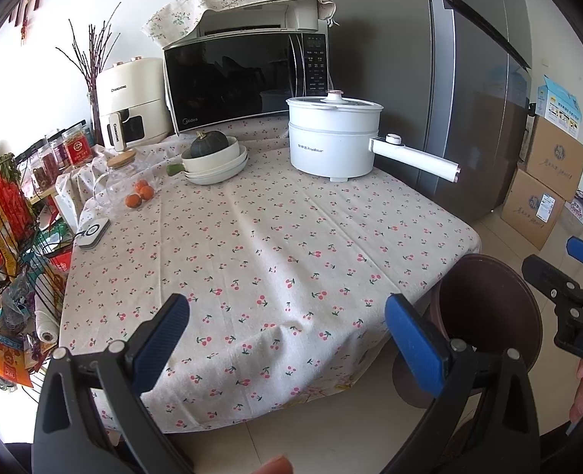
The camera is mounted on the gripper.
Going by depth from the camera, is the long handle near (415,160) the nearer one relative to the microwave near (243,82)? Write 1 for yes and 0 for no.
1

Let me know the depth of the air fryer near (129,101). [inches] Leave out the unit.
18.5

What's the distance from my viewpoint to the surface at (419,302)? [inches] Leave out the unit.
12.0

